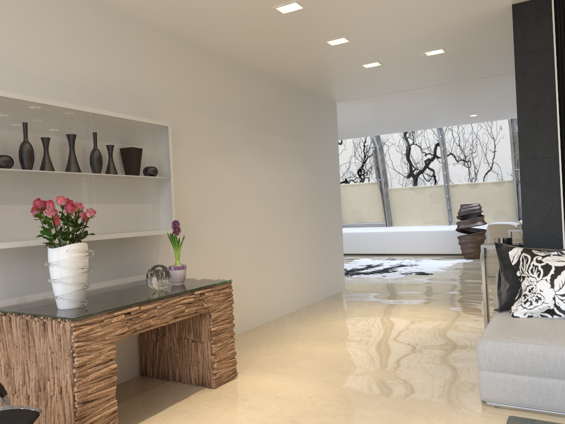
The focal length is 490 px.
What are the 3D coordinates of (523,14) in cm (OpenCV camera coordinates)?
(200, -164, 407)

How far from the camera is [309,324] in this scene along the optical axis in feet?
17.7

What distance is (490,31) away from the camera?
4750 mm

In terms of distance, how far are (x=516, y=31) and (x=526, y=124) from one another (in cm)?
78

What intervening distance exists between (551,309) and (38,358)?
317 cm

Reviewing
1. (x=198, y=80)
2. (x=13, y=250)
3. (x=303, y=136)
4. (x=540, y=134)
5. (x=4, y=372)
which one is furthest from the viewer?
(x=303, y=136)

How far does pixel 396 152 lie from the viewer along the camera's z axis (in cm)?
1236

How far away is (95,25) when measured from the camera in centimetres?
367

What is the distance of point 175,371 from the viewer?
12.2ft

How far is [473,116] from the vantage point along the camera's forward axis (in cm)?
939

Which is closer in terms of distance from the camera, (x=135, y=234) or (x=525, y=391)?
(x=525, y=391)

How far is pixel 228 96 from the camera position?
5114 mm

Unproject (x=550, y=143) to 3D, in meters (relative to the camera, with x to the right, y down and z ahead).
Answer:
(2.19, -0.56, 3.99)

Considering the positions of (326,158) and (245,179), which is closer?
(245,179)

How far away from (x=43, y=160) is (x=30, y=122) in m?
0.25

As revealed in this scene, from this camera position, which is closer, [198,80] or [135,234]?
[135,234]

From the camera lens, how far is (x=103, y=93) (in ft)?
12.2

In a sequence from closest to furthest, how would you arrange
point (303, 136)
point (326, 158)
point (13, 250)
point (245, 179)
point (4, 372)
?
point (4, 372)
point (13, 250)
point (245, 179)
point (303, 136)
point (326, 158)

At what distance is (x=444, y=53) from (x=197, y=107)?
2.78m

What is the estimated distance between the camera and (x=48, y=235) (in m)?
2.83

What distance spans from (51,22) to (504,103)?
7269mm

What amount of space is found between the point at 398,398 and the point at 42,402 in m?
2.14

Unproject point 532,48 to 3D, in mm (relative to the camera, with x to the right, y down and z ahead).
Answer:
(2068, -1352, 4043)
